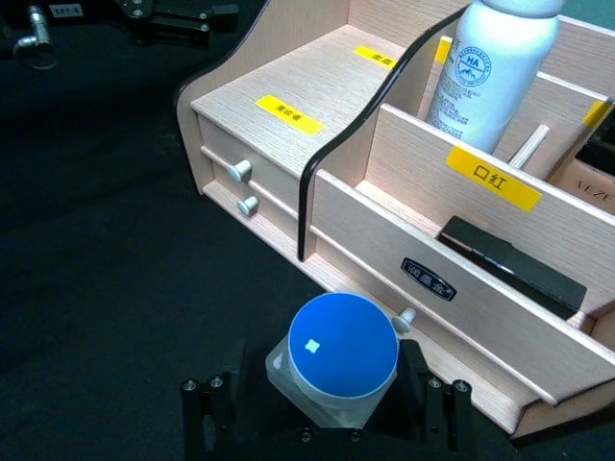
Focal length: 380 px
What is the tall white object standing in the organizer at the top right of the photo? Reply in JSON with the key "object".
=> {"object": "bottle"}
Give me the depth of the small knob at x=405, y=318. Answer in millimeters. Return JSON.
=> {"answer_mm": 225}
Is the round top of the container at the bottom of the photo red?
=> No, its round top is blue.
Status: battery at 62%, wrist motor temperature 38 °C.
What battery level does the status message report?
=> The battery level is reported as 62%.
How far into the scene is the surface at x=556, y=431, counting from the camera (millimeters)? Return JSON.
=> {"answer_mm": 169}
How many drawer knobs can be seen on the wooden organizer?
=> Three drawer knobs can be seen.
What's the distance to the little jar at x=340, y=352 from the camera position (millimeters)? Return JSON.
=> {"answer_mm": 179}
